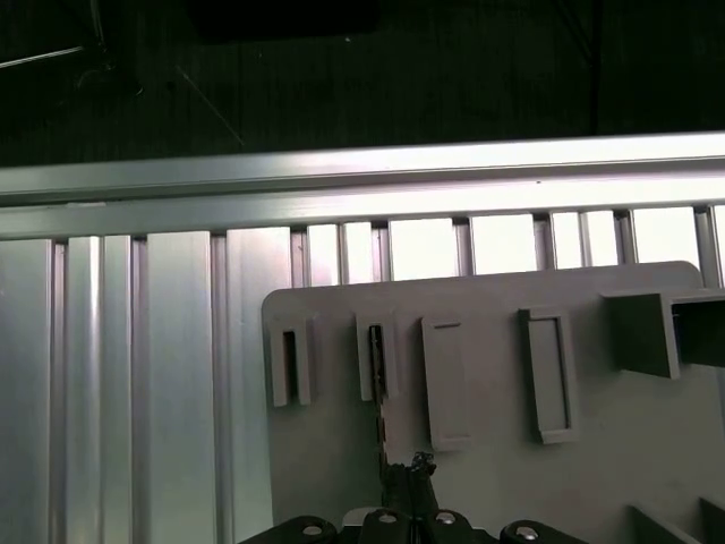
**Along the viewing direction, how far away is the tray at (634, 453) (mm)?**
Approx. 204 mm

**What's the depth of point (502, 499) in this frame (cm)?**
Approx. 20.3 cm

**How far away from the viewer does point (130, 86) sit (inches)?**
Approx. 41.5 in

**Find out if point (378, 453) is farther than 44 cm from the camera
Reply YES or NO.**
NO

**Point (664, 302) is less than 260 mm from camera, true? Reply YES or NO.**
YES

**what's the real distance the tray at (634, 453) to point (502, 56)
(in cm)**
Approx. 105.8 cm

